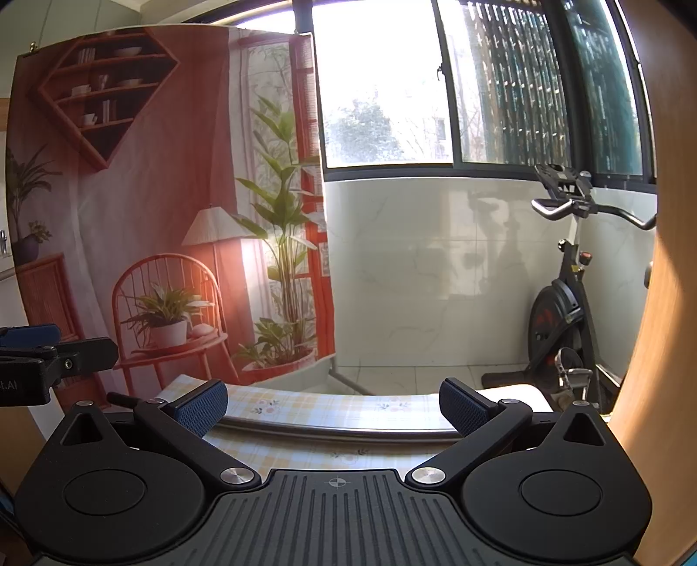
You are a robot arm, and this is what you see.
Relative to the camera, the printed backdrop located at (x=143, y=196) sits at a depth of 914 millimeters.
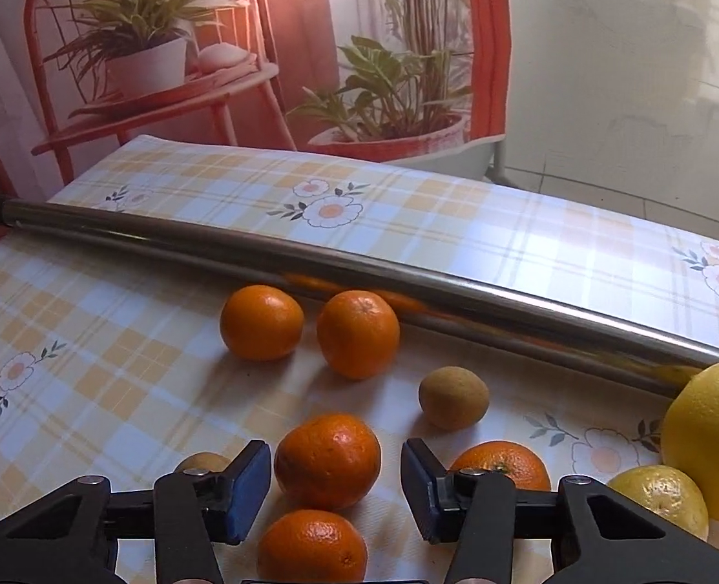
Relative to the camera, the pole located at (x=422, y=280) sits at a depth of 220 millimeters.
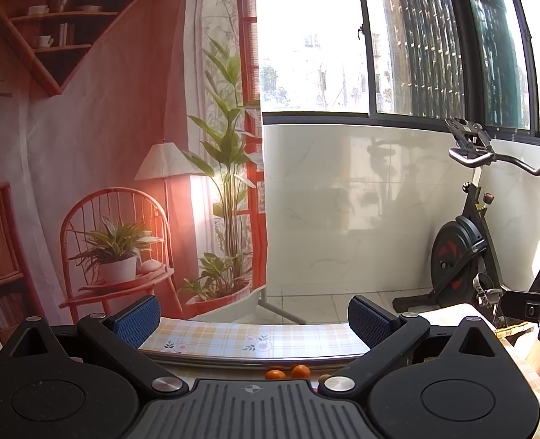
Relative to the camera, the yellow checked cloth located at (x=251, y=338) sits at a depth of 641 millimeters.
